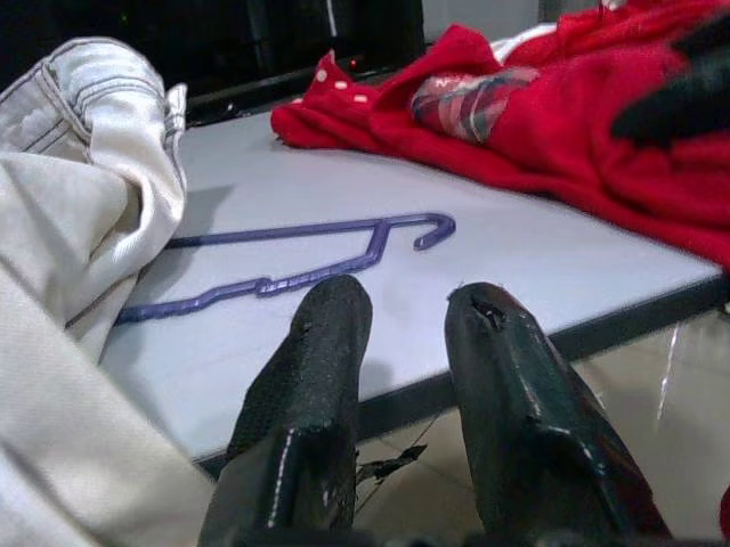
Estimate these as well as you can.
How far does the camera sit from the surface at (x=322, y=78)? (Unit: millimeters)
467 mm

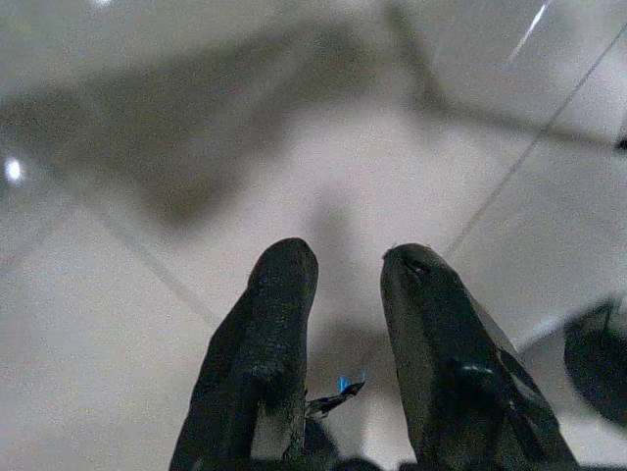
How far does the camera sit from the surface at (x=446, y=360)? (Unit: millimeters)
62 mm

